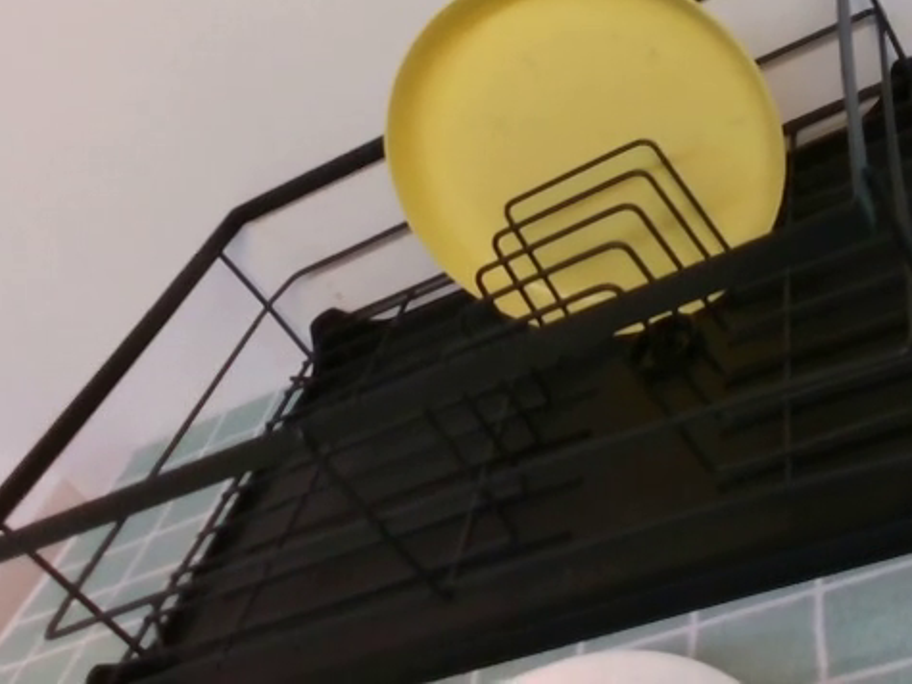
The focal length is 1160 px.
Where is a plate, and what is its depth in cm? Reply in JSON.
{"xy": [573, 127], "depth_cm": 54.0}
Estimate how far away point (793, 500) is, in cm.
36.3
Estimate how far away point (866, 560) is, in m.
0.35
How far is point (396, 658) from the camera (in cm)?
41.6
